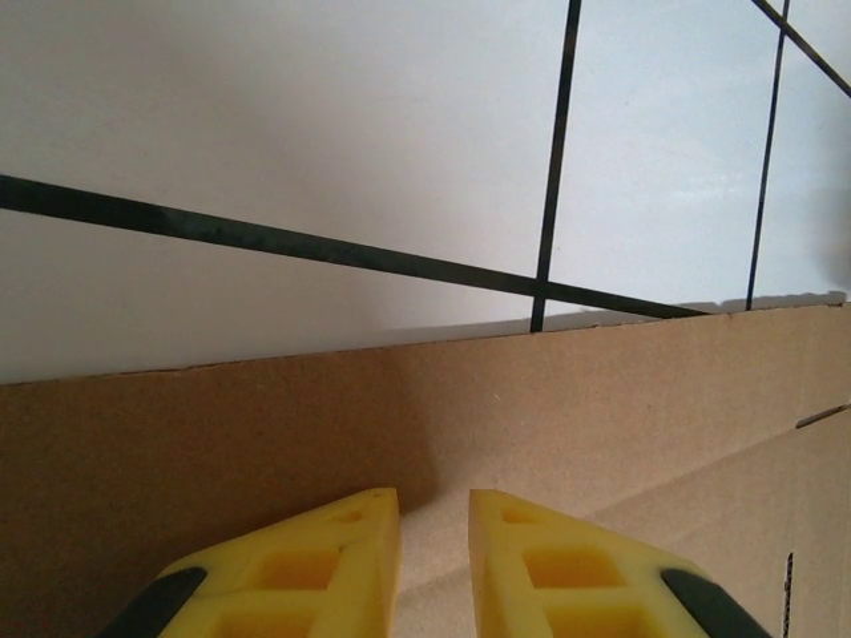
Lining my fingers up with the cardboard seen at (600, 425) takes a sideways move of 42 mm right.
The z-distance from the camera to the cardboard seen at (600, 425) is 130 mm.
